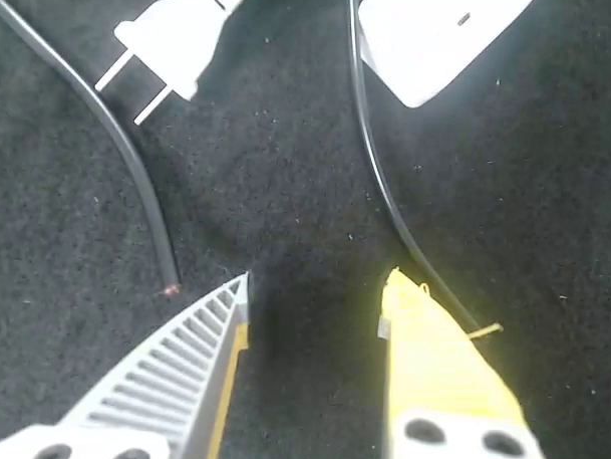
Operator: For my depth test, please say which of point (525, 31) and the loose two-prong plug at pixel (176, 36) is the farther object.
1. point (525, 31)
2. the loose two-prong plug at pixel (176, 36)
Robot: 1
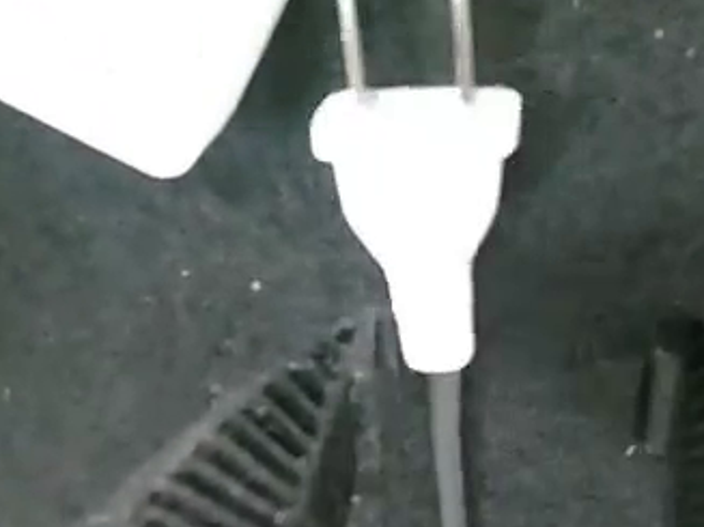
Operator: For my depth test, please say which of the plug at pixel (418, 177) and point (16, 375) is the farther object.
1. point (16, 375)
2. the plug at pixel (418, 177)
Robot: 1
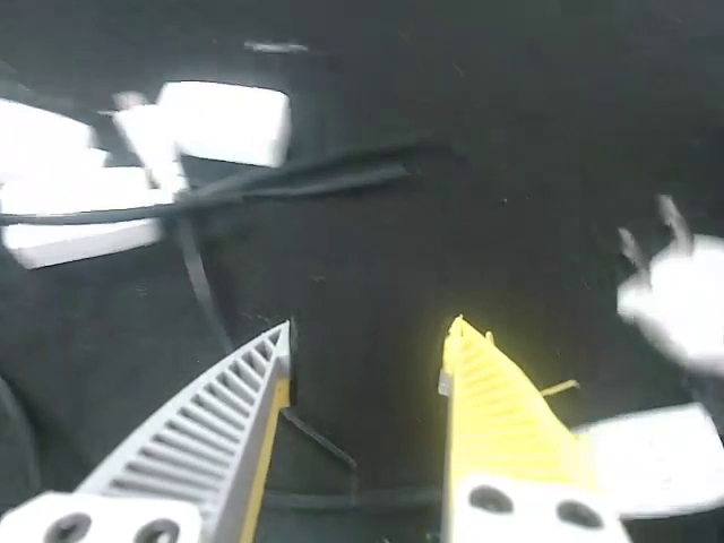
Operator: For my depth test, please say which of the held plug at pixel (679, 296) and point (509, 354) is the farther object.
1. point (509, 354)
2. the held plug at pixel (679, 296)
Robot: 1
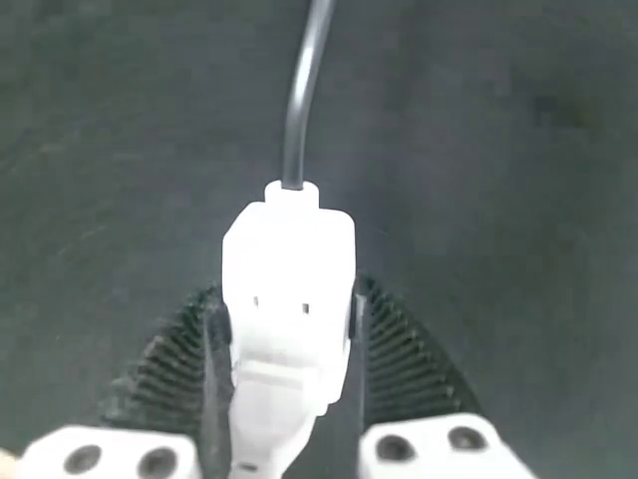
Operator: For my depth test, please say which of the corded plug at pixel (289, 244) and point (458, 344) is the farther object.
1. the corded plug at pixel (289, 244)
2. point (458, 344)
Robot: 2
